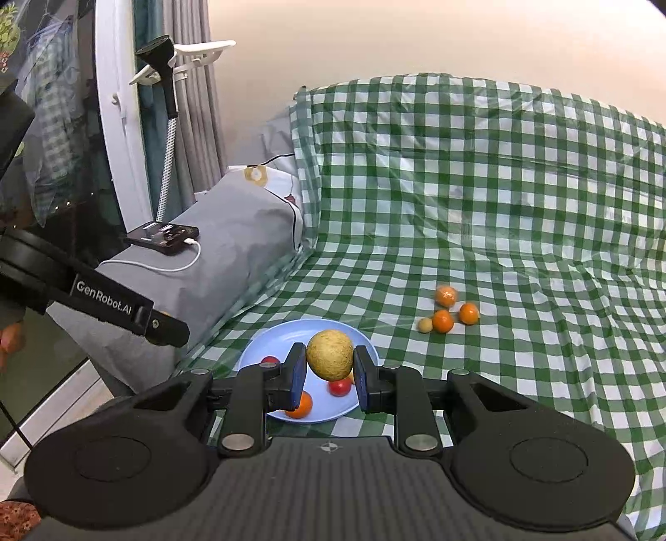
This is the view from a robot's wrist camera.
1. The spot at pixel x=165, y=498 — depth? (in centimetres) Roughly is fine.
4 centimetres
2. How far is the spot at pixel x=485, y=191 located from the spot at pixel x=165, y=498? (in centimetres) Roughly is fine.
76 centimetres
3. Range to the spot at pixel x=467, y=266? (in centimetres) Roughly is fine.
64 centimetres
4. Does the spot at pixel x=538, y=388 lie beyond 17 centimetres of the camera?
yes
